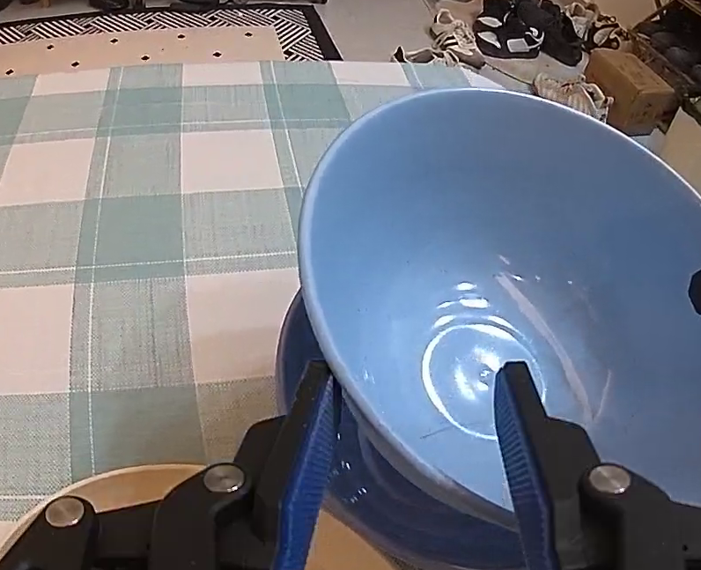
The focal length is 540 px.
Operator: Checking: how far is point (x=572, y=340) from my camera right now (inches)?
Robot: 9.2 inches
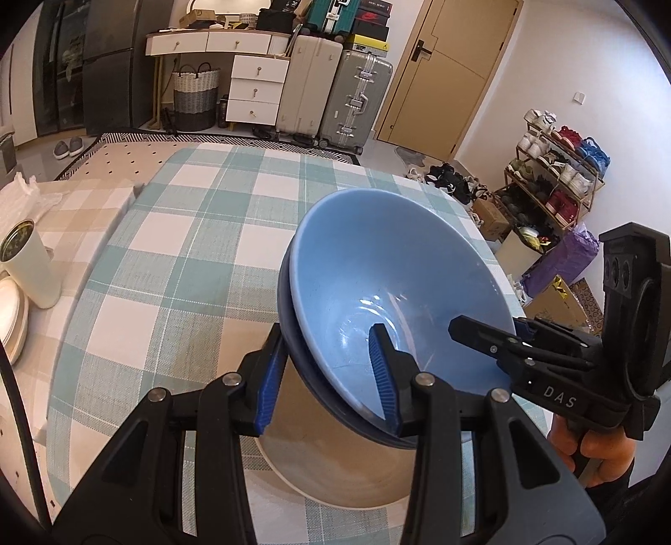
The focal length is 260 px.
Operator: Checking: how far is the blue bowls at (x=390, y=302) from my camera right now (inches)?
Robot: 8.7 inches
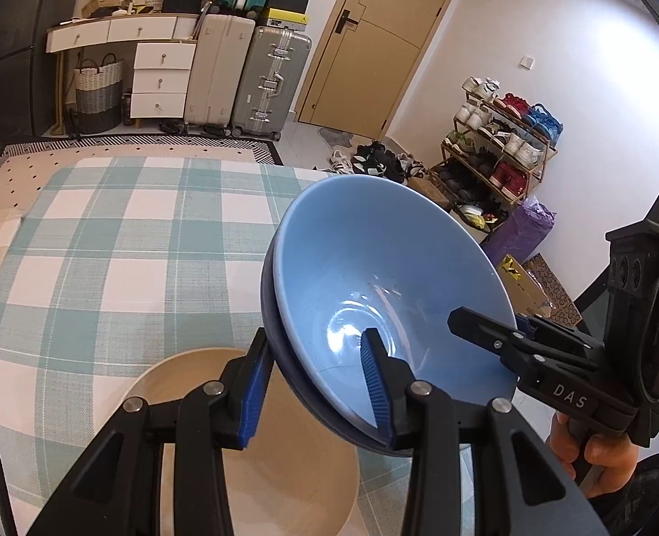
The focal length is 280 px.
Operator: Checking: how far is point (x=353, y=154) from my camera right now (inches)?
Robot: 96.7 inches
